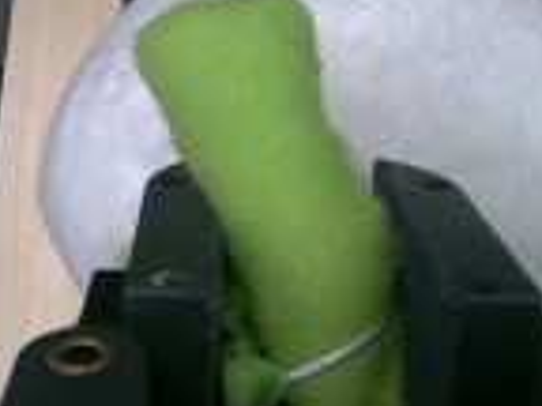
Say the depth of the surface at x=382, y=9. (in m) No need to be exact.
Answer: 0.13 m
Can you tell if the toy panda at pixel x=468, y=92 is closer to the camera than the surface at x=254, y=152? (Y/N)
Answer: N
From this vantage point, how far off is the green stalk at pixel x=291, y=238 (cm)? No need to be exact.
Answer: 9 cm
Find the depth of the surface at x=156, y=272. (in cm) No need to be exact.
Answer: 8 cm
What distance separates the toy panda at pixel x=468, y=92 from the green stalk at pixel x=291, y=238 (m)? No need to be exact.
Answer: 0.04 m
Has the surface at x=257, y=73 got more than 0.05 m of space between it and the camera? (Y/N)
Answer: Y
